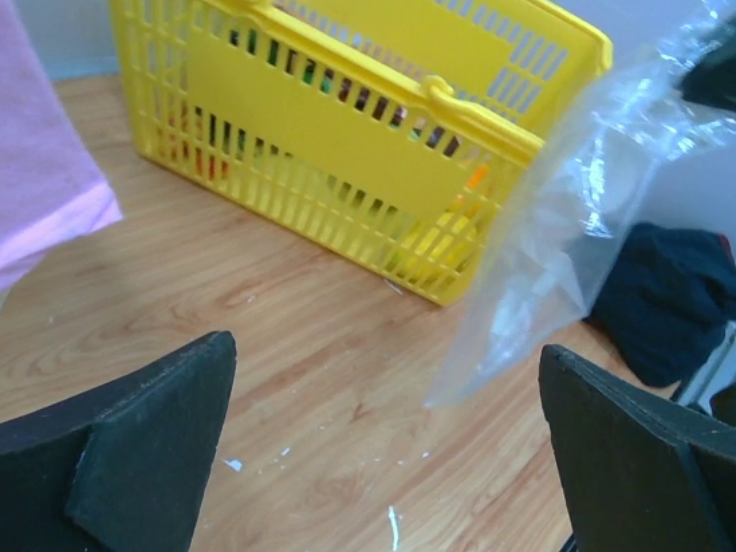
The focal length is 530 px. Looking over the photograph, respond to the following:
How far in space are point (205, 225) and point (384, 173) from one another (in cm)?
20.3

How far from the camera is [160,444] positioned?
0.340ft

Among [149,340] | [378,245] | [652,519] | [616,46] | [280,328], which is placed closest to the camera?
[652,519]

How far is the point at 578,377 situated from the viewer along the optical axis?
0.378 feet

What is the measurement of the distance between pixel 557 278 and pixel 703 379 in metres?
0.62

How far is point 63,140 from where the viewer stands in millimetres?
225

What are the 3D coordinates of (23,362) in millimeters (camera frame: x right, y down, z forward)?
(-264, 66, 406)

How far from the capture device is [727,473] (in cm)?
6.4

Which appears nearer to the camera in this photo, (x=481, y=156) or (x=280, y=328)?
(x=481, y=156)

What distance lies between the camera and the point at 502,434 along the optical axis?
0.51 m

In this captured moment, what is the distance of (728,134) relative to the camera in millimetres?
167

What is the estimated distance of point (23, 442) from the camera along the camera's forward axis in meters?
0.07

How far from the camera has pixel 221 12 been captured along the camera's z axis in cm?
39.0

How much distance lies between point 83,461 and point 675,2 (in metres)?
0.83

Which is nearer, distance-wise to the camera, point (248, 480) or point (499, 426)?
point (248, 480)

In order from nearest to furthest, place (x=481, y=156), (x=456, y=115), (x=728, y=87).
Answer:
(x=728, y=87) < (x=456, y=115) < (x=481, y=156)

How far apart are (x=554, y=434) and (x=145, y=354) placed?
388 millimetres

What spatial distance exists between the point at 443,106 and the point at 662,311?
397 mm

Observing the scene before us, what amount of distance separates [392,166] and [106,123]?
1.129 ft

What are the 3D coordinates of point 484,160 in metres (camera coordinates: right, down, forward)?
(0.092, -0.092, 0.413)

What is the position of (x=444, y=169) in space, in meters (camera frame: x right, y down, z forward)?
(0.064, -0.088, 0.434)

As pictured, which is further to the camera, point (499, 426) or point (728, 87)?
point (499, 426)

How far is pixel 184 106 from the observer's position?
0.50 meters
